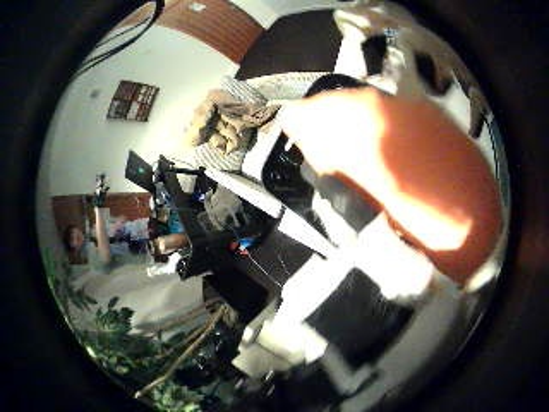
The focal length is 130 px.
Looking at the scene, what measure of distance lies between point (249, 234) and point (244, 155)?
23.28 inches

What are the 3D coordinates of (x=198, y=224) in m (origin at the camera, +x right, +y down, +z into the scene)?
(-0.421, 0.123, 0.675)

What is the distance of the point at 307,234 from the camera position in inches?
13.90

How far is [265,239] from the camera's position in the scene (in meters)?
1.315

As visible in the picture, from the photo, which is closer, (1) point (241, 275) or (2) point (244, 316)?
(2) point (244, 316)

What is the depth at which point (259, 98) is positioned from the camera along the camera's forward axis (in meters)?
0.775

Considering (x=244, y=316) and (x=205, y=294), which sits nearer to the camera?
(x=244, y=316)

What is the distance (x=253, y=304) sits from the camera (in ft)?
3.690

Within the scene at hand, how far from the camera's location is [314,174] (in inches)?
13.48

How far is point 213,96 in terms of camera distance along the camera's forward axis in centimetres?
60.3

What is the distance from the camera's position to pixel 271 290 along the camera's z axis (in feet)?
4.246

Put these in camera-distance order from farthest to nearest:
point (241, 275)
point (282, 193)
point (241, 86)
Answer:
point (241, 275) > point (241, 86) > point (282, 193)

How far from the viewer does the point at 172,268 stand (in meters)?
0.526

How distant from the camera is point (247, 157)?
934 mm

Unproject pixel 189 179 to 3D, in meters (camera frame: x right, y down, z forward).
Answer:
(-1.512, -0.428, 2.119)

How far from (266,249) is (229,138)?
1.088 metres

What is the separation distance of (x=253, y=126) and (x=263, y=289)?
1.630 m

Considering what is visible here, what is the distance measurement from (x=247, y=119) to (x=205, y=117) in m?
0.262

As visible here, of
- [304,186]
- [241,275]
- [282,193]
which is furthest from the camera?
[241,275]

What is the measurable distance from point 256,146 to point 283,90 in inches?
16.80

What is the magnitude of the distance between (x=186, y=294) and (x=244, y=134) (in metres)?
2.301

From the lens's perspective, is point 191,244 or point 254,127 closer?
point 191,244

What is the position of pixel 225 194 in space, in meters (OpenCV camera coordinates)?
(-0.412, -0.069, 1.119)
